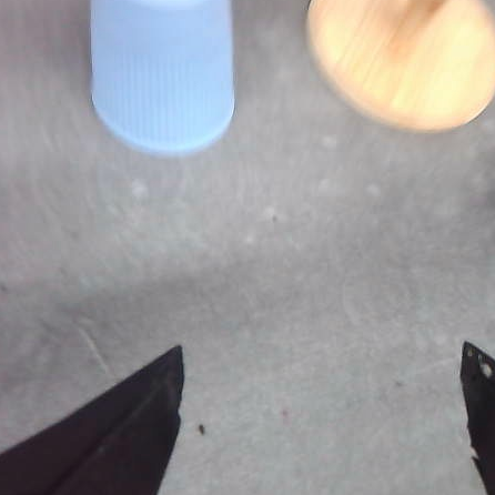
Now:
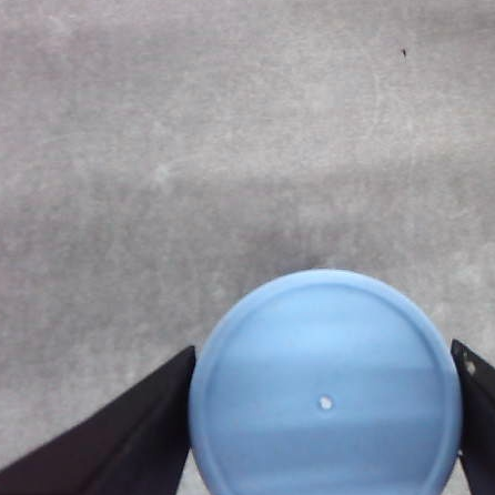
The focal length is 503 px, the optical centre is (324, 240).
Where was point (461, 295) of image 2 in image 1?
[264, 46]
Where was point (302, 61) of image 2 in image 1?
out of view
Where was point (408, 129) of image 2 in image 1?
out of view
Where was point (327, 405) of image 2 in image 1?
out of view
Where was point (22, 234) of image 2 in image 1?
out of view
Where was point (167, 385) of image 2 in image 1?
on the gripper
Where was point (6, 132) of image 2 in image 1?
out of view
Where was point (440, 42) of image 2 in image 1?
out of view
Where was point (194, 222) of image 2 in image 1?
[73, 2]
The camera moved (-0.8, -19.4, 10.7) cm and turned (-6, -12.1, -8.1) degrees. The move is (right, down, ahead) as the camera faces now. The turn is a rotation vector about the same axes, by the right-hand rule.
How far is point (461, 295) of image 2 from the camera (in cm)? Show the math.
Match in image 1: (264, 46)
Lens distortion: small
Without the rotation = (264, 46) rotated by (6, 12.1, 8.1) degrees = (403, -17)
Parallax in y = -17 - 295 = -312 px
Pixels from centre = -17 - 240 = -257 px
Depth = (focal length * move down - pixels from centre * move ahead) / parallax = (503 * (-19.4) - (-257) * 10.7) / (-312) = (-9758.2 - (-2749.9)) / (-312) = -7008.3 / (-312) = 22.5 cm
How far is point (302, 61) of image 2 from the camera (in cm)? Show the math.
Match in image 1: out of view, so can't triangulate
Depth ≈ 24.1 cm
